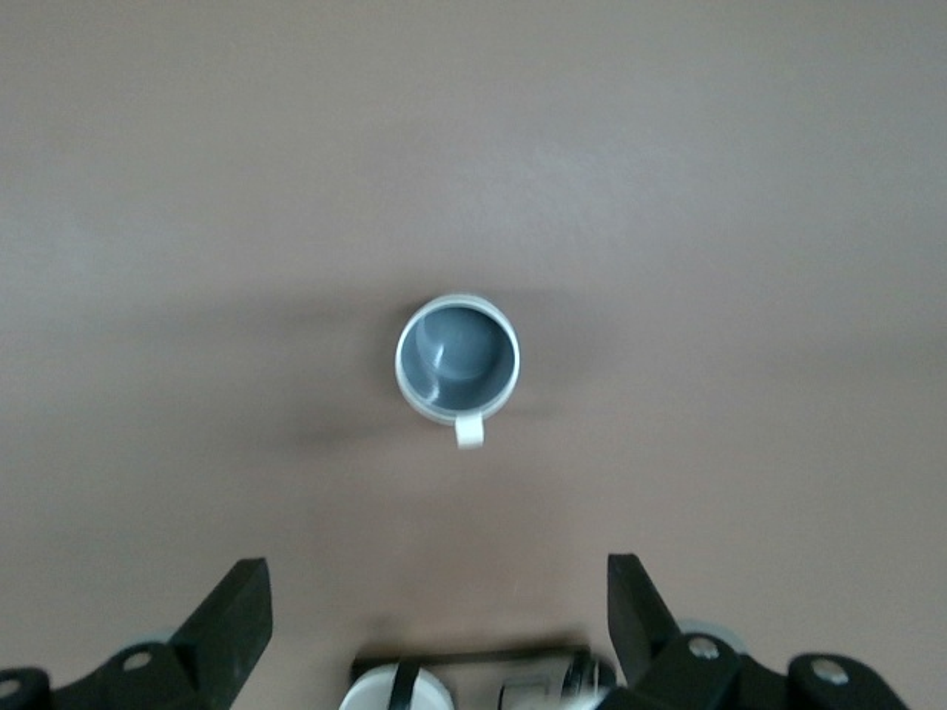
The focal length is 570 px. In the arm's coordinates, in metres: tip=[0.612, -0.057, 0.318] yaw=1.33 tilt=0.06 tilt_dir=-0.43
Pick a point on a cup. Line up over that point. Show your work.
Cup: at (459, 346)
Going straight down, the gripper lands at: (464, 363)
Gap right in the image ≈ -0.004 m
Gap up in the image ≈ 0.015 m
Image right, in the arm's axes = (cos(yaw), sin(yaw)) = (cos(1.33), sin(1.33)) = (0.238, 0.971)
Image up, in the arm's axes = (-sin(yaw), cos(yaw)) = (-0.971, 0.238)
Move = gap right × image right + gap up × image up = -0.004 × (0.238, 0.971) + 0.015 × (-0.971, 0.238) = (-0.016, 0.000) m
New position = tip + move = (0.612, -0.057) + (-0.016, 0.000) = (0.596, -0.057) m
Distance to move = √((-0.016)² + 0.000²) = 0.016 m
Lined up to begin with (within 0.02 m)? 0.016 < 0.02, so yes
